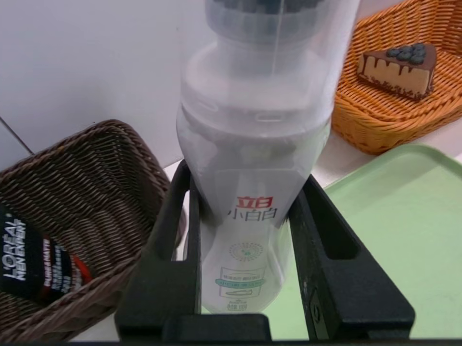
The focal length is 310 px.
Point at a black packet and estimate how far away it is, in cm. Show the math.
Position in the image: (35, 272)
Endpoints: (8, 293), (48, 236)
Apparent size = √((48 - 8)² + (293 - 236)²) = 70 px
Actual size ≈ 5.4 cm
Distance from the camera = focal length × actual size / apparent size = 310 × 5.4 / 70 = 23.9 cm
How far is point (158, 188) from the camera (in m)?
0.285
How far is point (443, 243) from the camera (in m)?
0.292
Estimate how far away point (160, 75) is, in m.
0.363
